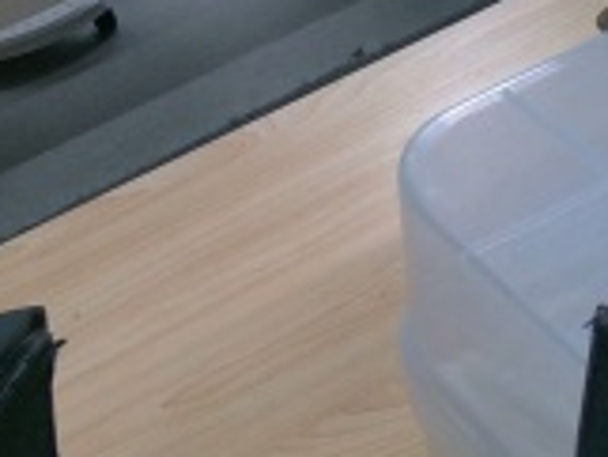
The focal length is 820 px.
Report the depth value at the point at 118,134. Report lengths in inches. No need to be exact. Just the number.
66
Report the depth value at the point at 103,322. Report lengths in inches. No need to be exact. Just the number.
17
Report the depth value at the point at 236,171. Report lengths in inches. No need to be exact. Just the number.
21
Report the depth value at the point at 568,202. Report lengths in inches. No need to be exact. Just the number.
8
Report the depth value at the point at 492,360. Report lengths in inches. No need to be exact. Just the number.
8
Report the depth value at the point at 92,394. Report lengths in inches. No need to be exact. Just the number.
16
